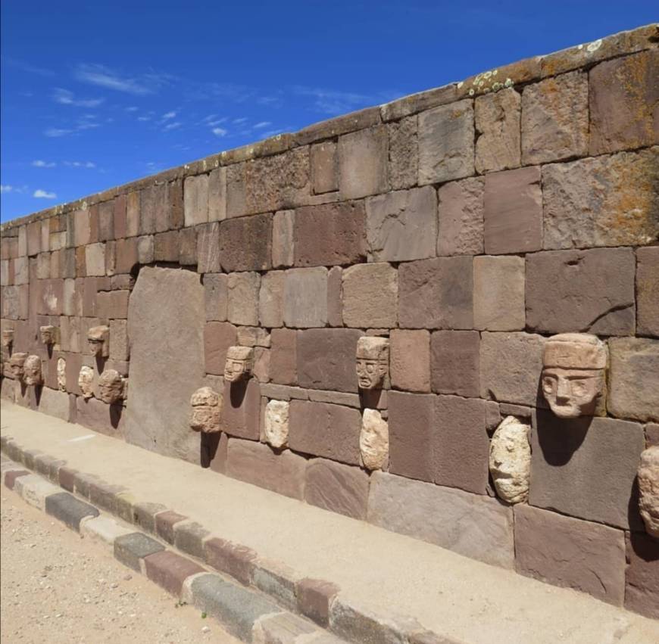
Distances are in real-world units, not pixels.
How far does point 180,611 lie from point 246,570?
53 centimetres

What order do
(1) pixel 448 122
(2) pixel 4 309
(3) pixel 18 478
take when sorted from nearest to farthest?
(1) pixel 448 122 → (3) pixel 18 478 → (2) pixel 4 309

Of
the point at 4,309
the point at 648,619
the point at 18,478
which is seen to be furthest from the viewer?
the point at 4,309

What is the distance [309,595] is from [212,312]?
359 cm

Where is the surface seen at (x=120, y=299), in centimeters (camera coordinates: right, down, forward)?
(-276, -30, 858)

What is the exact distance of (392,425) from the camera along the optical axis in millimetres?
4988

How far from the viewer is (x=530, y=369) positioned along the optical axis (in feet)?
13.6

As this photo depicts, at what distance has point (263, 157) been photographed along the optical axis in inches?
242

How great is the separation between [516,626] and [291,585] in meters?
1.38

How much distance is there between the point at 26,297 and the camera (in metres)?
11.3

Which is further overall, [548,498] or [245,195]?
[245,195]

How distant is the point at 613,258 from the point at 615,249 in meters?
0.05

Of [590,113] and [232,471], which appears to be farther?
[232,471]

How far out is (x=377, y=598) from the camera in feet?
12.5

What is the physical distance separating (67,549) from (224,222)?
3.40 m

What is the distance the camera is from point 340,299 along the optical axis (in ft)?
17.8

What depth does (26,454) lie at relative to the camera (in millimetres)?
7875

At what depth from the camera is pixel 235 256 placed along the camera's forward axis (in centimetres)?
652

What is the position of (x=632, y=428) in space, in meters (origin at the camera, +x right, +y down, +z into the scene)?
(1.73, 0.61, 3.71)

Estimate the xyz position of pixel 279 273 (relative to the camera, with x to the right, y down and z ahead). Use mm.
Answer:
(-468, -450, 6047)

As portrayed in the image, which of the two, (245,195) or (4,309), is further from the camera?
(4,309)

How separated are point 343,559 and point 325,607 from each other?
60 cm

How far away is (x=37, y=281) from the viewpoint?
10.9m
